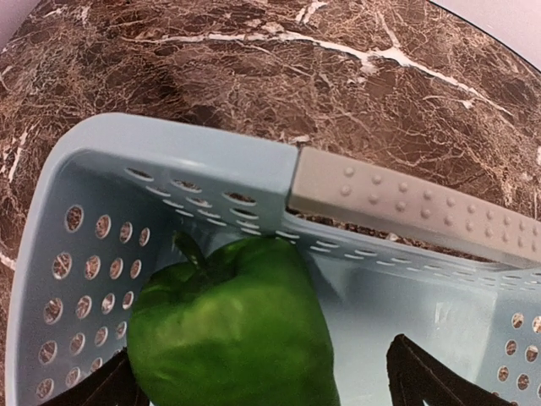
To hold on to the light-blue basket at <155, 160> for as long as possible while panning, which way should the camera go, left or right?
left
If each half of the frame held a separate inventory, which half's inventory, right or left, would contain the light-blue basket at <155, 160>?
left
